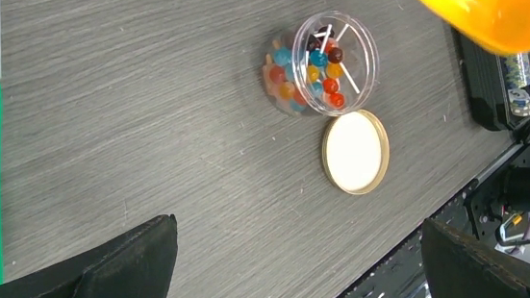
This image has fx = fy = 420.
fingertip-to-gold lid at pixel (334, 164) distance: 261 millimeters
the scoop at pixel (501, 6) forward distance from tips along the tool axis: 226 millimeters
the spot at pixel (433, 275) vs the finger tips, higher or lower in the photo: Lower
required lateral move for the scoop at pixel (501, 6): Right
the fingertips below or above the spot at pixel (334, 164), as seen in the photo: Below
